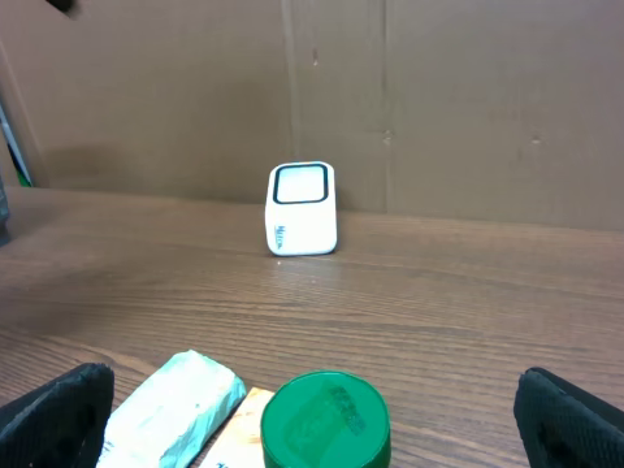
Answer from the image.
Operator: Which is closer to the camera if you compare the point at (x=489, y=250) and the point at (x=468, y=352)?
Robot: the point at (x=468, y=352)
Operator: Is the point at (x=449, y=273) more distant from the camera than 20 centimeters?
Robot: yes
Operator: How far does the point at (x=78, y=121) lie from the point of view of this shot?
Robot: about 83.4 centimeters
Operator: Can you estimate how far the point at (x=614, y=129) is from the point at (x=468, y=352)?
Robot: about 34.3 centimeters
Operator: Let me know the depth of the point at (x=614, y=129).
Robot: about 49.0 centimeters
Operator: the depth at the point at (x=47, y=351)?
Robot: about 40.9 centimeters
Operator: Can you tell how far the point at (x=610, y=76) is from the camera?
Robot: about 47.0 centimeters
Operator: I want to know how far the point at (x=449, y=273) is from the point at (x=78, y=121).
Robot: about 76.2 centimeters
